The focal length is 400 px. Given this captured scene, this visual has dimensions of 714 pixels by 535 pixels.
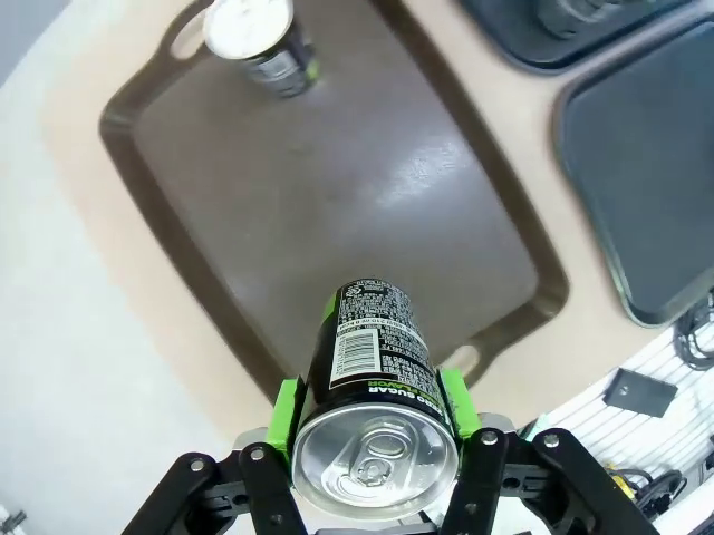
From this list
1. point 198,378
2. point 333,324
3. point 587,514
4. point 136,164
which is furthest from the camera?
point 198,378

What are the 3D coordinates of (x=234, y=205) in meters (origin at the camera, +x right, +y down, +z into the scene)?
(-0.107, -0.059, 0.341)

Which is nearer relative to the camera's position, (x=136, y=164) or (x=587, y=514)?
(x=587, y=514)

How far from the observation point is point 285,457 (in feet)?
0.34

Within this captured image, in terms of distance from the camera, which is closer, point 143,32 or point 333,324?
point 333,324

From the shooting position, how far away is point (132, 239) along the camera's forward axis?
357mm

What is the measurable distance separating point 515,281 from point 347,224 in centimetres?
15.8

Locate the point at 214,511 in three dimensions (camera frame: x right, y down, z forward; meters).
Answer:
(-0.038, 0.064, 0.091)

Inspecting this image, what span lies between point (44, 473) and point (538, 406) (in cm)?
76.0

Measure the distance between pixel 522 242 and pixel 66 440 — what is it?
642mm

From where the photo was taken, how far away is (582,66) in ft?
0.96

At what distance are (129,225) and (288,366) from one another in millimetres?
209

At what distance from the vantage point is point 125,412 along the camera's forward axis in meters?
0.41

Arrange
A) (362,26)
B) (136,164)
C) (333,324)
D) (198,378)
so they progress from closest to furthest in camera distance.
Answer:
(333,324) → (362,26) → (136,164) → (198,378)

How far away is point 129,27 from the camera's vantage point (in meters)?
0.31

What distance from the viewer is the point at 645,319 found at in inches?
13.25

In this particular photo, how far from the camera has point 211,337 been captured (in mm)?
374

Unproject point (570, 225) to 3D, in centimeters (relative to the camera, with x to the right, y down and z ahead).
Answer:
(19.3, -4.3, 32.9)

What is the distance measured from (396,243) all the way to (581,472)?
27.2 centimetres

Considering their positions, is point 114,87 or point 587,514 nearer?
point 587,514

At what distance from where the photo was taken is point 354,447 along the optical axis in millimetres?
105

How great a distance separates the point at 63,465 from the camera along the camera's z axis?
18.29 inches

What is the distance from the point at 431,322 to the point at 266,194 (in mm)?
184
